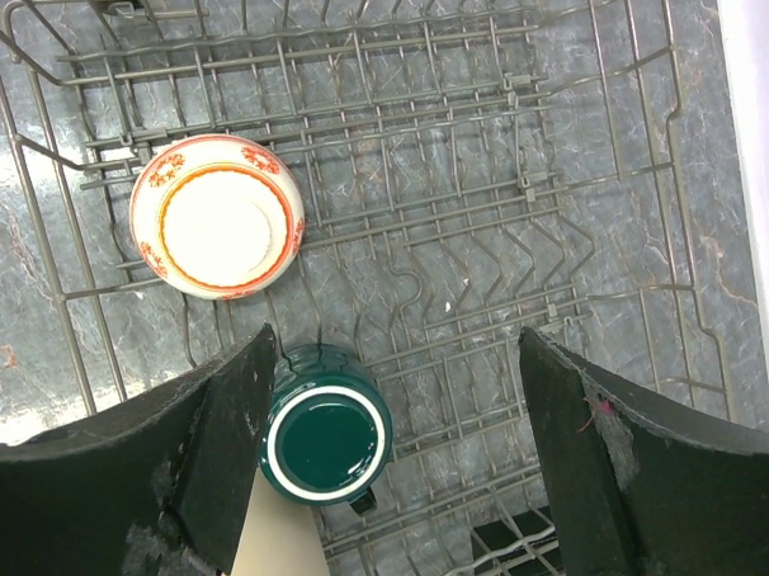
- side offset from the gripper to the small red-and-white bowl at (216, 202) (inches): 4.2 left
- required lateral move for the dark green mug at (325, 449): left
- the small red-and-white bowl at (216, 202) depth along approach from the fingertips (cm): 13.9
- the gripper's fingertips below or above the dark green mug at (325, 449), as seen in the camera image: above
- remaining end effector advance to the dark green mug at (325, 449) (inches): 1.2
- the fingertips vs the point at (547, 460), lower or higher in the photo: higher
